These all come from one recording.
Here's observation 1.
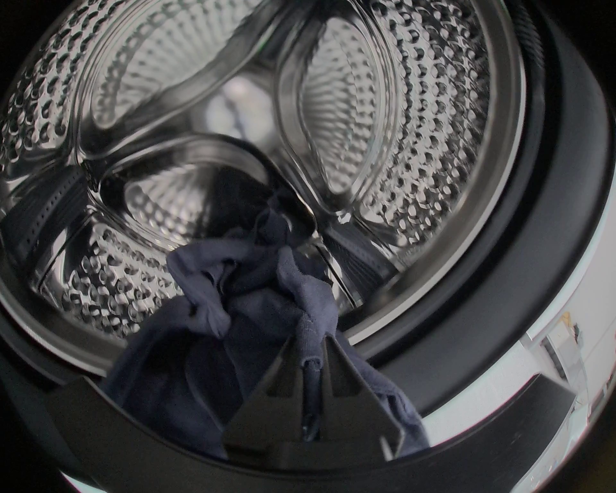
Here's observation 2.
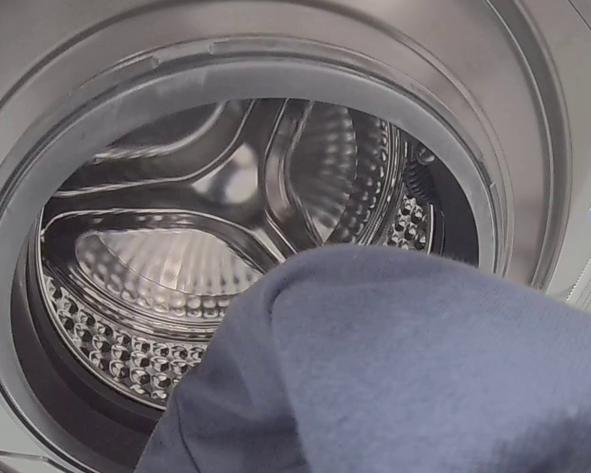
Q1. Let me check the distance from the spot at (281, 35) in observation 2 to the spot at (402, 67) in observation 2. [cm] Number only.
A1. 5.6

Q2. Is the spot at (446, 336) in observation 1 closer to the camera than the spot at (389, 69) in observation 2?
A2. yes

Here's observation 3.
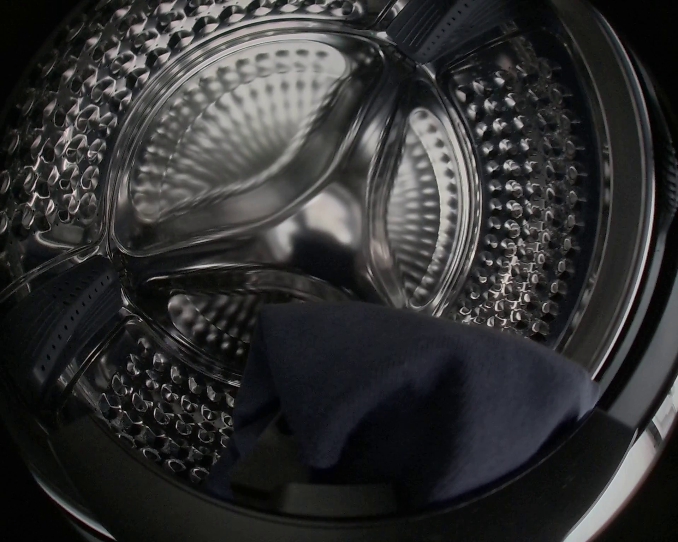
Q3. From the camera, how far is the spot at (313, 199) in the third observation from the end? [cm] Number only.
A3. 28.8

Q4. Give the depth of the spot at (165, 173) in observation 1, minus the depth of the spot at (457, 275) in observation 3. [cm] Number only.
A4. -9.9

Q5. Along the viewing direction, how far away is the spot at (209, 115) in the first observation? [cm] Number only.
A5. 14.5

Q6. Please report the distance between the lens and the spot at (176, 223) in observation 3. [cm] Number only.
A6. 14.3

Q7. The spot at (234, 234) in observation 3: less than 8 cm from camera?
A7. no

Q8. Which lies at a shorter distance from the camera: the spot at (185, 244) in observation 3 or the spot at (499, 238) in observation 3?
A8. spot at (185, 244) in observation 3

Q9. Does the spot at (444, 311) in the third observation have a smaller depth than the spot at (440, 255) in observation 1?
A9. no

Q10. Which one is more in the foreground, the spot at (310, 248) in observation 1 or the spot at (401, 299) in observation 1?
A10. spot at (401, 299) in observation 1

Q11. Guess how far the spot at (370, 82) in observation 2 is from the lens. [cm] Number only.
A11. 13.8

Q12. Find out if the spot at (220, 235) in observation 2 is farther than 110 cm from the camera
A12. no

